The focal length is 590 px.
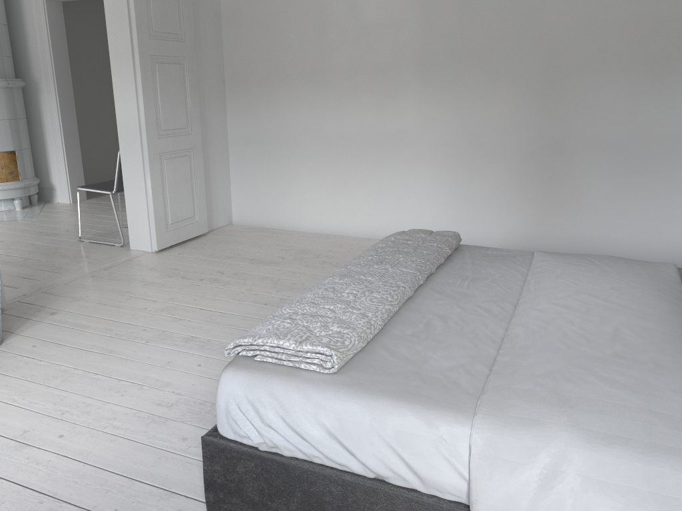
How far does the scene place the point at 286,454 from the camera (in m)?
1.57

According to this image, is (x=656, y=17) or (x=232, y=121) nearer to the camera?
(x=656, y=17)

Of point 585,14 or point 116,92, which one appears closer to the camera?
point 585,14

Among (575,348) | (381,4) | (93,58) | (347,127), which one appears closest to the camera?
(575,348)

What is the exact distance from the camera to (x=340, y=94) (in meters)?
4.90

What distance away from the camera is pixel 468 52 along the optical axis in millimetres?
4408

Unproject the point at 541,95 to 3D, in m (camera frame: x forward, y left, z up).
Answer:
(4.28, -1.46, 1.15)

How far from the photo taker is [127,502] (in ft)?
6.17

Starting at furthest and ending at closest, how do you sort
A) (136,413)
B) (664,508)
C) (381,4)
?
(381,4) > (136,413) > (664,508)

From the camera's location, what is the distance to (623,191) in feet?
13.9

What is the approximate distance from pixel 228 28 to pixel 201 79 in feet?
1.80

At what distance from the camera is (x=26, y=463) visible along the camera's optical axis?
6.81ft

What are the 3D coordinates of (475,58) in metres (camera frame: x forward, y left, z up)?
(4.40, -1.00, 1.46)

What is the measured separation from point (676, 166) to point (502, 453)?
3519mm

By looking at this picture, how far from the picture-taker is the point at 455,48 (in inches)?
175

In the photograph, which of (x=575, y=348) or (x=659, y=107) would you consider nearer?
(x=575, y=348)

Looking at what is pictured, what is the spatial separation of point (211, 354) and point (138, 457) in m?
0.83

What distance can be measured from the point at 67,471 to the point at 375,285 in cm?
124

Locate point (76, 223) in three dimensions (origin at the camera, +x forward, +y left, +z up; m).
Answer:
(5.67, 2.54, 0.28)

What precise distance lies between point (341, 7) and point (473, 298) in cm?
343

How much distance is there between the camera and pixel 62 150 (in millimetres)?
6468

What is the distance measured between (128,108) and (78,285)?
4.56 ft

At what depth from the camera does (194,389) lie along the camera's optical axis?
2.58m
